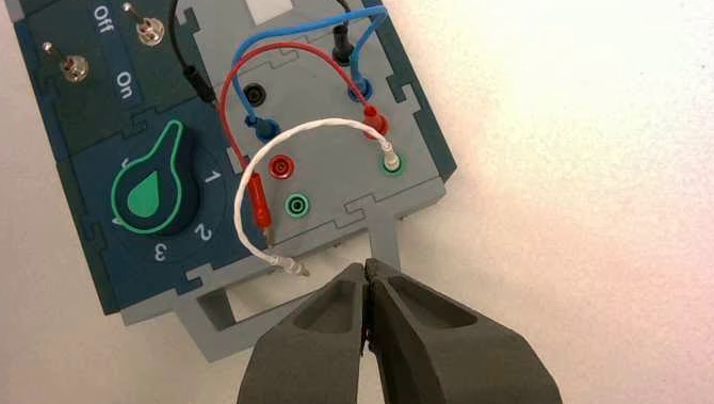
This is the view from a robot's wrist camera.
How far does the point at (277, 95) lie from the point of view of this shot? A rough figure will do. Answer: About 254 mm from the camera.
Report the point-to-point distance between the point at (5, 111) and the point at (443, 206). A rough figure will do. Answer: About 371 mm apart.
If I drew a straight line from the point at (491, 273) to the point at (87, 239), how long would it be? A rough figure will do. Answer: Best guess: 259 mm.
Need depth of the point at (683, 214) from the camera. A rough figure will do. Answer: I'd estimate 308 mm.
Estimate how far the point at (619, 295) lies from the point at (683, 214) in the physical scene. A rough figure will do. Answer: It comes to 69 mm.
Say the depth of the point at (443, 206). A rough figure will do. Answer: The point at (443, 206) sits about 325 mm away.
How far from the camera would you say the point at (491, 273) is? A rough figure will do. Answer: Close to 318 mm.
